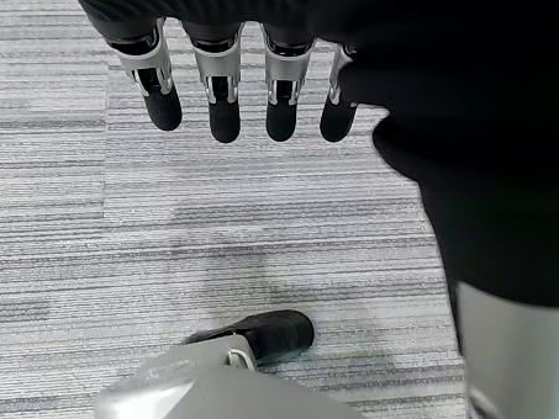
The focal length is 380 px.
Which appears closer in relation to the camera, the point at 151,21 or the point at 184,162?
the point at 151,21

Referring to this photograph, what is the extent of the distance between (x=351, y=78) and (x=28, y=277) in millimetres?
575

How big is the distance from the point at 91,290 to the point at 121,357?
3.95 inches

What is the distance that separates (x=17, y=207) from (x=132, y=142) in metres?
0.186

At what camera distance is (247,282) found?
54.4 cm

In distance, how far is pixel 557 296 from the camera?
2.81 inches

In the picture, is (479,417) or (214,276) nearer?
(479,417)

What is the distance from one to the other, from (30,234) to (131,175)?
0.162m

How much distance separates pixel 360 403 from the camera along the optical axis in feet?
1.728

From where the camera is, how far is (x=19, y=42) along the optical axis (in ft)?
1.906

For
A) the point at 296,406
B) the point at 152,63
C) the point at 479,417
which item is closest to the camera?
the point at 479,417

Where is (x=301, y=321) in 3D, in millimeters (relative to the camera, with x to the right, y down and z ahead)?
(29, 150, 523)

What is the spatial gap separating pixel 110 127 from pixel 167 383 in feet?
1.437

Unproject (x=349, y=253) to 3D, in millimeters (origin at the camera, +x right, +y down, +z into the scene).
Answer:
(101, 64, 574)

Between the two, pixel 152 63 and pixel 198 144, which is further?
pixel 198 144

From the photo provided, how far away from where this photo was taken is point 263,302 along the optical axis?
21.28 inches

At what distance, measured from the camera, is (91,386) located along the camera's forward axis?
48.7 centimetres

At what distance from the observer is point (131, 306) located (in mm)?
516

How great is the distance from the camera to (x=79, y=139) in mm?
559

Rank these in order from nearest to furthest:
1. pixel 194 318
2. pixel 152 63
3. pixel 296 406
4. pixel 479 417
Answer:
pixel 479 417, pixel 152 63, pixel 296 406, pixel 194 318

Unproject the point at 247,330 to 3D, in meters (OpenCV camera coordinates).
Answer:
(-0.042, 0.157, 0.497)

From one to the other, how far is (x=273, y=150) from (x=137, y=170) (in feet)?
0.681

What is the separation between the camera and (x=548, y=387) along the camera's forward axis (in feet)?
0.270
